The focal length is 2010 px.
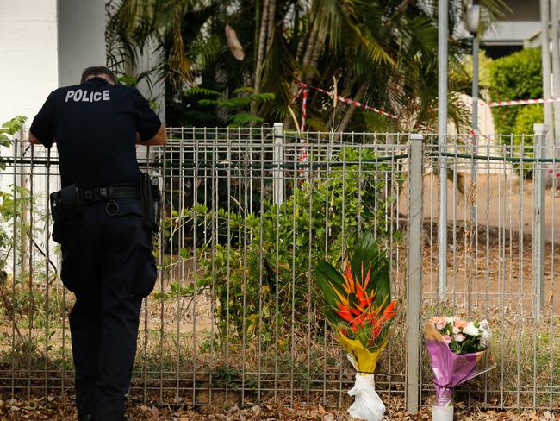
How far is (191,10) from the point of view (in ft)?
103

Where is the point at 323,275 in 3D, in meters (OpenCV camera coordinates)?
(0.27, 0.41, 12.58)

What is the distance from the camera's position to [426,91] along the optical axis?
3116 cm

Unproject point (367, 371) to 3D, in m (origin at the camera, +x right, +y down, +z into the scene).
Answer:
(0.54, 0.99, 12.41)

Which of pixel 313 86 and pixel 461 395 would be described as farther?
pixel 313 86

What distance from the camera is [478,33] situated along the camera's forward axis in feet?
100

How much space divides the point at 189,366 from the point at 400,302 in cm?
149

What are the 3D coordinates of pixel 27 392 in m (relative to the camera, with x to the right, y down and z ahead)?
(-1.65, 1.19, 13.14)

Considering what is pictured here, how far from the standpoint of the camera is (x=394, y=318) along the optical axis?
12.8m

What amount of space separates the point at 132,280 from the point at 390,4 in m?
21.8

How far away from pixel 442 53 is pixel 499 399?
783 cm

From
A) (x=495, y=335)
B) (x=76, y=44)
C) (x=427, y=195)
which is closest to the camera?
(x=495, y=335)

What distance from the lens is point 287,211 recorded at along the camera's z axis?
14.2 m

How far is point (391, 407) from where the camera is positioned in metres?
12.9

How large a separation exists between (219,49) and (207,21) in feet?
3.08

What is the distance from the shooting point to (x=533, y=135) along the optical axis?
52.3 feet

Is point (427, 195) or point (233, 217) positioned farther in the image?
point (427, 195)

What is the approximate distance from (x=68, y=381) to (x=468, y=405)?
2.61m

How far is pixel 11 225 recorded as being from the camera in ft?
45.6

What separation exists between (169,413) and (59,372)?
87cm

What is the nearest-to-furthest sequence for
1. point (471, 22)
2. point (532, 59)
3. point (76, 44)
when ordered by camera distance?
point (76, 44) → point (471, 22) → point (532, 59)

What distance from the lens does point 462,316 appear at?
17.0 meters
